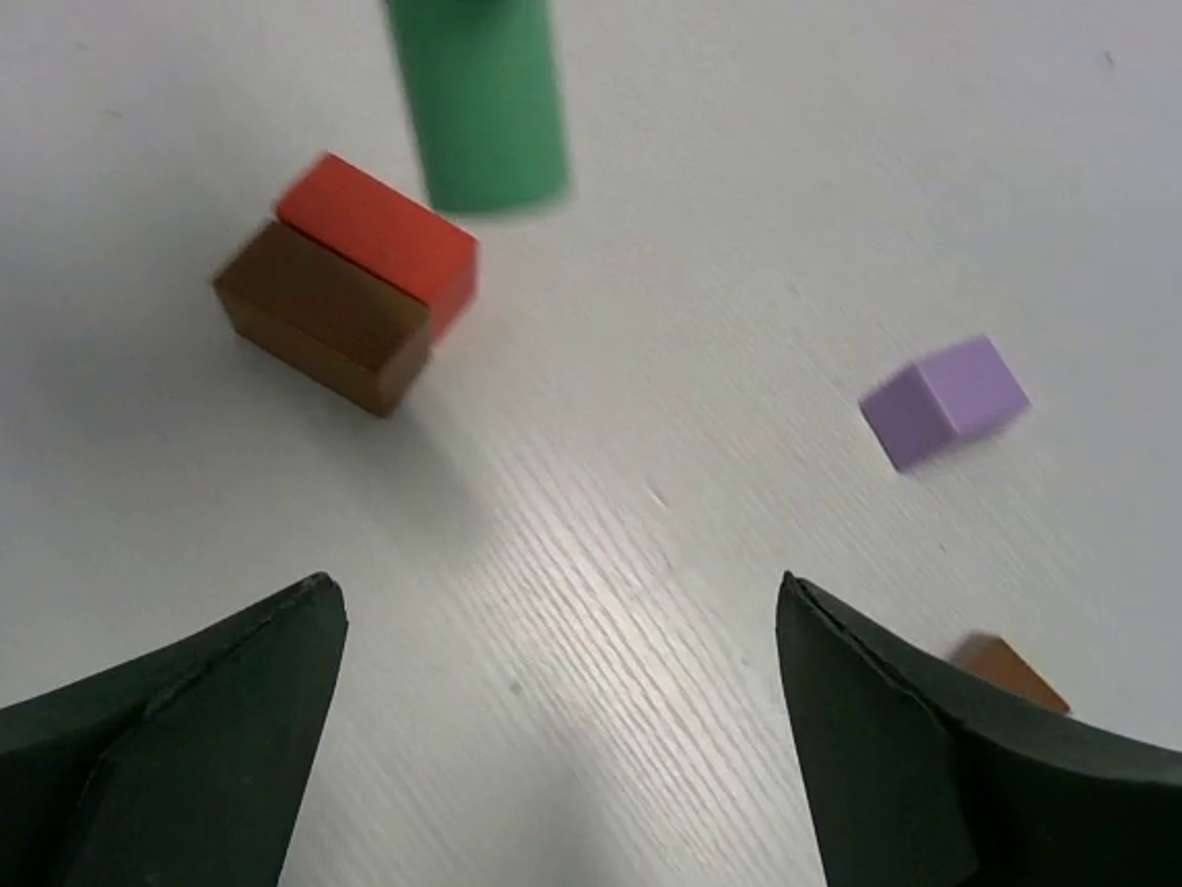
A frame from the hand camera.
> For a 0.07 m opening, is the brown block seen at (x=310, y=308) narrow enough?
Options: Yes | No
Yes
> For a 0.064 m opening, is the lilac block seen at (x=956, y=392) narrow enough?
Options: Yes | No
Yes
> How much does the brown block seen at (x=310, y=308) measure along its longest side?
Options: 0.041 m | 0.103 m | 0.065 m
0.065 m
> Before I go further, how long is the lilac block seen at (x=956, y=392)?
Options: 0.048 m | 0.080 m
0.048 m
> Work out how far the red-orange block seen at (x=366, y=221) is from the camera's viewpoint.
Options: 0.103 m | 0.255 m | 0.065 m | 0.162 m
0.255 m
